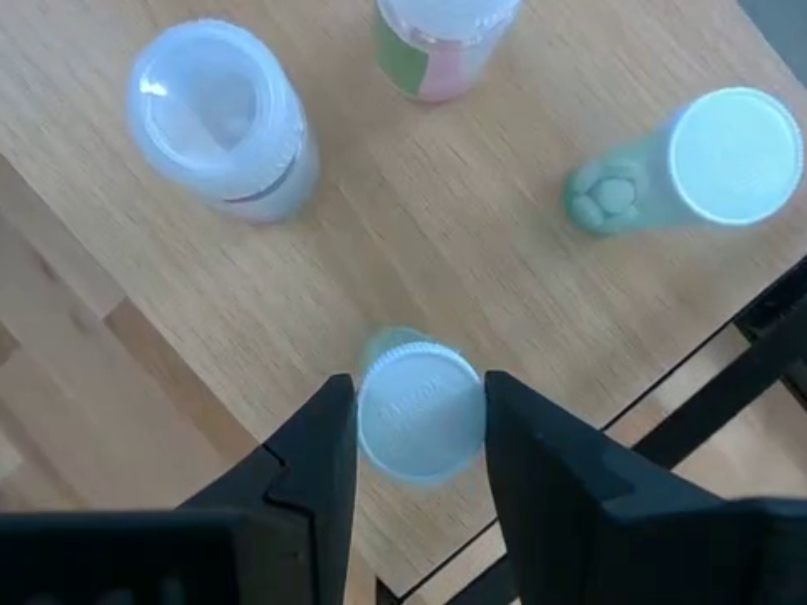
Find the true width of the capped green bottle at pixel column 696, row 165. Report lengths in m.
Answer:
0.022 m
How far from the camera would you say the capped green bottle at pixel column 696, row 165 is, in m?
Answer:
0.103 m
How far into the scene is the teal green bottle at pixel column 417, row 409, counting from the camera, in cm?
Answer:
10.6 cm
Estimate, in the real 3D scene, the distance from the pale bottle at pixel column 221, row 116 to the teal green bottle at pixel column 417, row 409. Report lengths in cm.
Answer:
6.5 cm
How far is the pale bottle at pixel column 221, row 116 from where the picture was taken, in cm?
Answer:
9.5 cm
